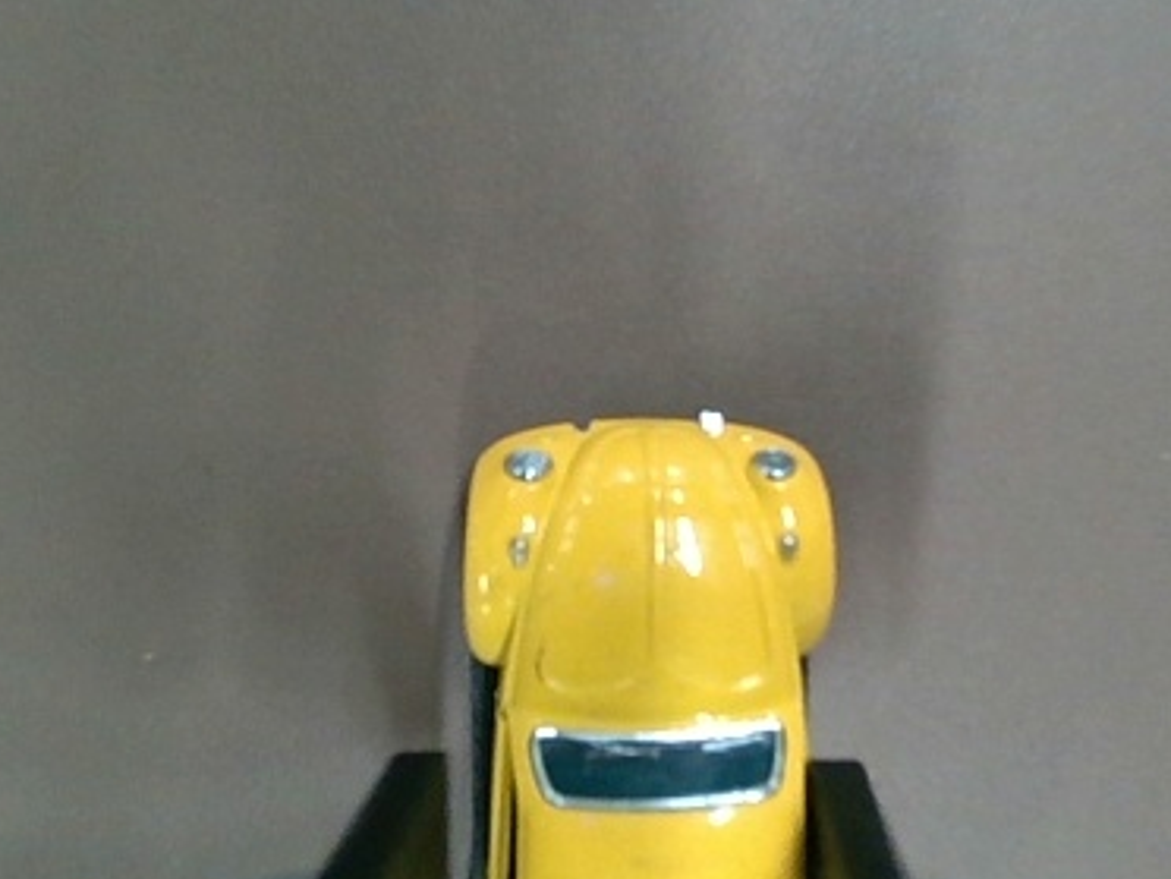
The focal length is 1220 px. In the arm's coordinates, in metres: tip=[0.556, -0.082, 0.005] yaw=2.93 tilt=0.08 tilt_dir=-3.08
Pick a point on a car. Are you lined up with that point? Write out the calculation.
Car: at (643, 694)
Spot straight below the gripper: (632, 823)
Offset right in the image ≈ 0.001 m
Offset up in the image ≈ 0.029 m
Image right, in the arm's axes = (cos(yaw), sin(yaw)) = (cos(2.93), sin(2.93)) = (-0.978, 0.210)
Image up, in the arm's axes = (-sin(yaw), cos(yaw)) = (-0.210, -0.978)
Move = offset right × image right + offset up × image up = 0.001 × (-0.978, 0.210) + 0.029 × (-0.210, -0.978) = (-0.007, -0.028) m
Goal = tip + move = (0.556, -0.082) + (-0.007, -0.028) = (0.549, -0.110) m
Distance to move = √((-0.007)² + (-0.028)²) = 0.029 m
Lined up (within 0.02 m)? 0.029 ≥ 0.02, so no
